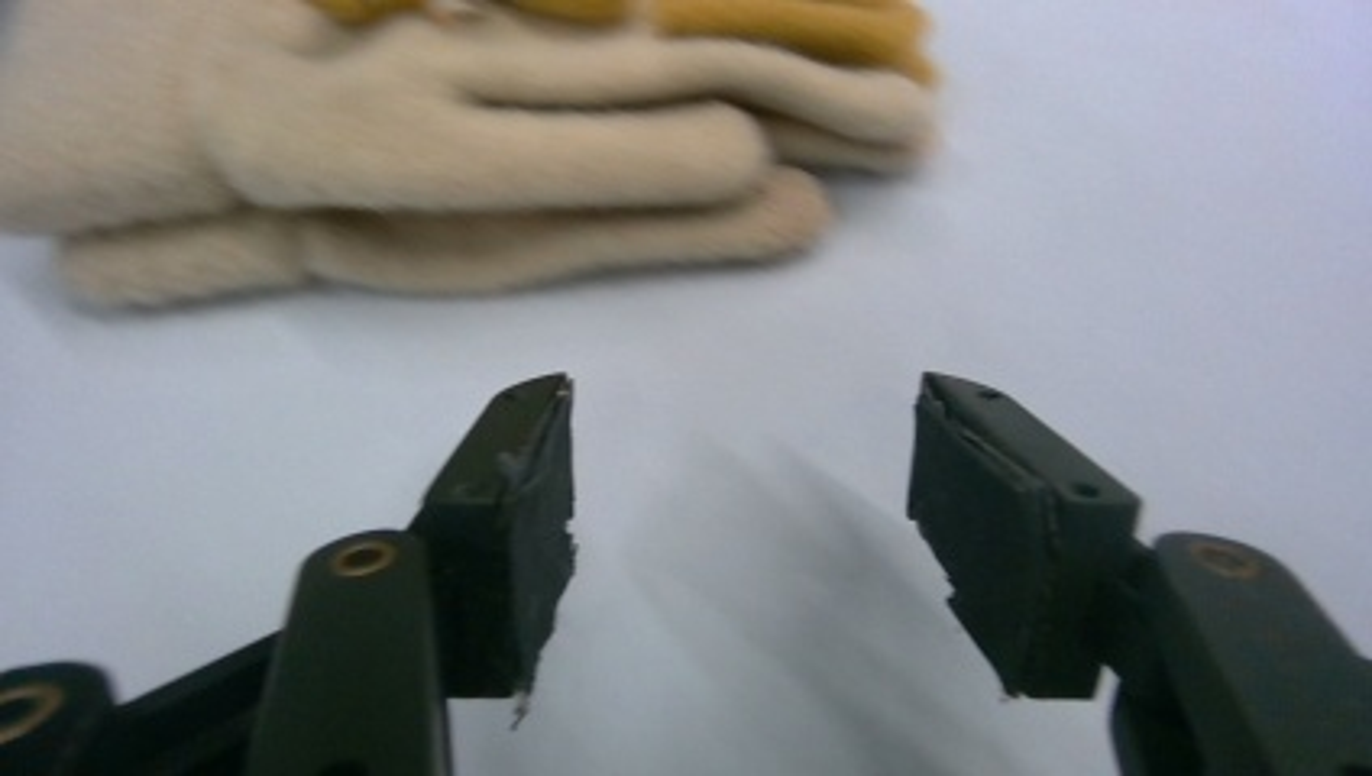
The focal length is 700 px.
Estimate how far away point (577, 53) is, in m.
0.141
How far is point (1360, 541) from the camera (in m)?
0.117
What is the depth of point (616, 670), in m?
0.112
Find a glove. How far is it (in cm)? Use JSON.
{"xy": [254, 250], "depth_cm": 15.0}
